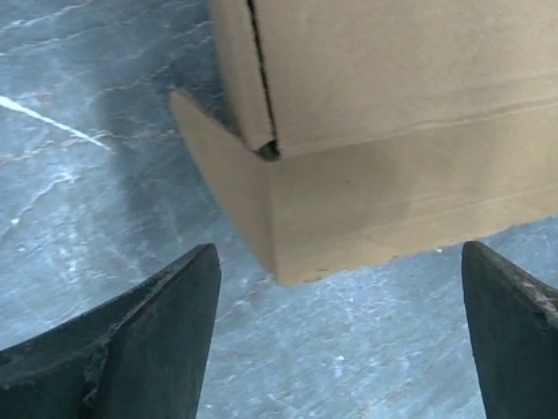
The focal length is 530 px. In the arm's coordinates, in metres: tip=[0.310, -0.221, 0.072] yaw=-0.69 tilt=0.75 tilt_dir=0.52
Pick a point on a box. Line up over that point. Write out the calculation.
Box: at (465, 53)
Going straight down, the gripper lands at: (286, 210)
Offset right in the image ≈ 0.036 m
Offset up in the image ≈ 0.056 m
Image right, in the arm's axes = (cos(yaw), sin(yaw)) = (cos(-0.69), sin(-0.69)) = (0.771, -0.637)
Image up, in the arm's axes = (-sin(yaw), cos(yaw)) = (0.637, 0.771)
Move = offset right × image right + offset up × image up = 0.036 × (0.771, -0.637) + 0.056 × (0.637, 0.771) = (0.063, 0.020) m
Target = tip + move = (0.310, -0.221) + (0.063, 0.020) = (0.373, -0.201) m
Distance to move = √(0.063² + 0.020²) = 0.066 m
Lined up to begin with (within 0.02 m)? 0.066 ≥ 0.02, so no
